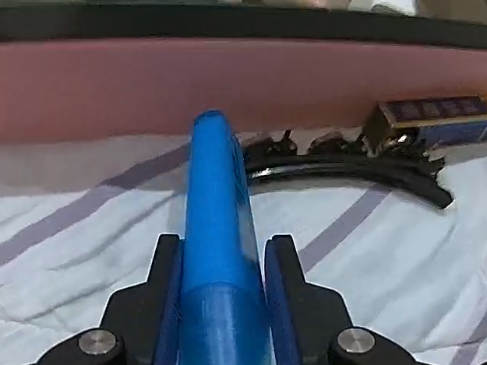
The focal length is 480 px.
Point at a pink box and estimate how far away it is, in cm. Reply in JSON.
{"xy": [217, 97], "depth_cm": 17.3}
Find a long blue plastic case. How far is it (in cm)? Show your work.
Location: (218, 237)
Edge pixels: (182, 273), (260, 276)
Apparent size = √((260 - 182)² + (276 - 273)²) = 78 px
Physical size ≈ 1.8 cm
Depth = focal length × physical size / apparent size = 480 × 1.8 / 78 = 11.1 cm
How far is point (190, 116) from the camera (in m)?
0.178
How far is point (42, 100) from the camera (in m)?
0.154
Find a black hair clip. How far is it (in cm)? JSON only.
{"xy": [357, 167], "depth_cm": 18.4}
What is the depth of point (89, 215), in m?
0.152
